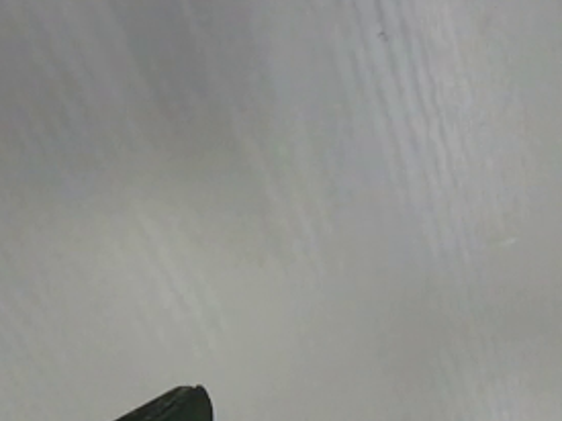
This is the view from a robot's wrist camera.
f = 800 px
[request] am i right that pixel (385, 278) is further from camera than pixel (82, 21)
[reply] Yes.
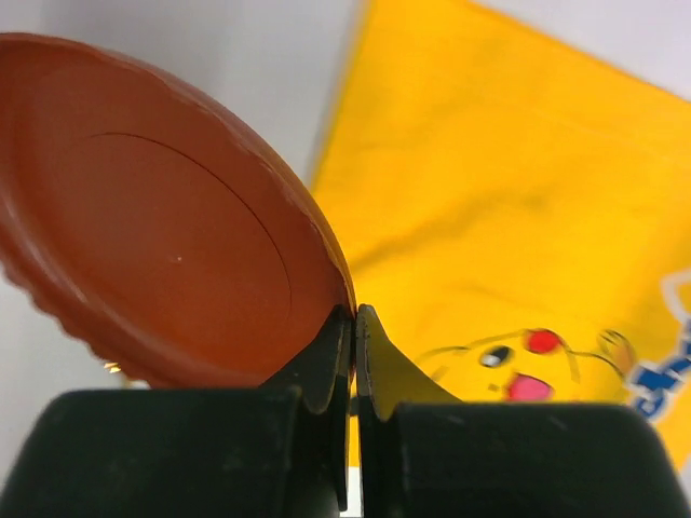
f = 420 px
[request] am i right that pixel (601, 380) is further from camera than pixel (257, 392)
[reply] Yes.
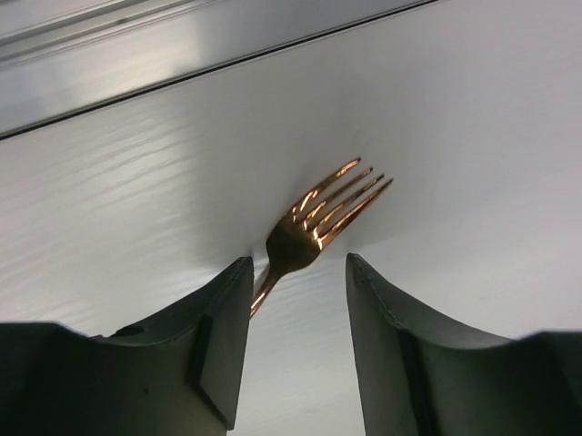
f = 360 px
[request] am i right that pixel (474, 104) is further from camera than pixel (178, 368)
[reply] Yes.
